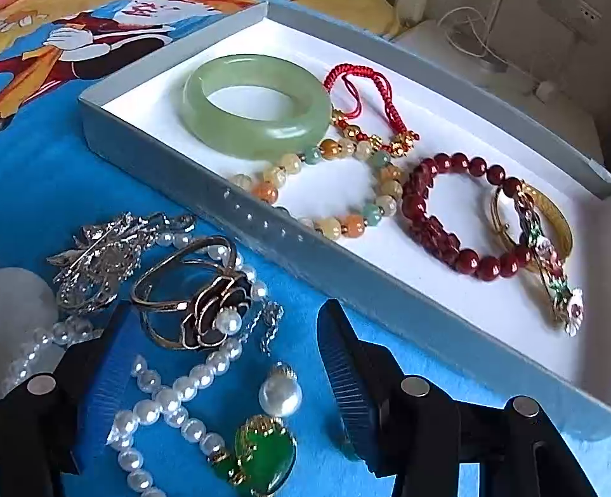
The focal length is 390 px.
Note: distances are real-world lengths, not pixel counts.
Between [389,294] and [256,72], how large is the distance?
15.1 centimetres

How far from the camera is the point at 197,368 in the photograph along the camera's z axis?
4.72 inches

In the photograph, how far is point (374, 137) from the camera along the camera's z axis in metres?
0.199

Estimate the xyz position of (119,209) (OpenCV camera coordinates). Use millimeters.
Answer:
(-78, -16, 152)

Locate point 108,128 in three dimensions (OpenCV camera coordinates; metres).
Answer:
(-0.081, -0.050, 0.143)

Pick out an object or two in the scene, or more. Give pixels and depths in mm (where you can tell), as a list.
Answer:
- dark red bead bracelet (455, 227)
- red cord bracelet (360, 100)
- mixed bead bracelet (328, 189)
- silver brooch (99, 258): 128 mm
- gold flower bangle (195, 297)
- green jade bangle (255, 106)

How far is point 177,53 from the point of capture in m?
0.188

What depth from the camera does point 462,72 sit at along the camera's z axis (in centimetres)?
64.4

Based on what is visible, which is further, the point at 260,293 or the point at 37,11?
the point at 37,11

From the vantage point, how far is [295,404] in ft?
0.383

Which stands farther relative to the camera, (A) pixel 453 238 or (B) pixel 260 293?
(A) pixel 453 238

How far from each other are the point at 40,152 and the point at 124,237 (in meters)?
0.082

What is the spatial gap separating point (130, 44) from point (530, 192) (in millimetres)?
284

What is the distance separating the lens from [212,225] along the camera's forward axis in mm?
154

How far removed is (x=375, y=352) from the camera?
0.312ft

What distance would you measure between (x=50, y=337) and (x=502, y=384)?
0.168 m

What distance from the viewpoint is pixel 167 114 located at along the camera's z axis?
0.187 m

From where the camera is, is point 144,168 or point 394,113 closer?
point 144,168
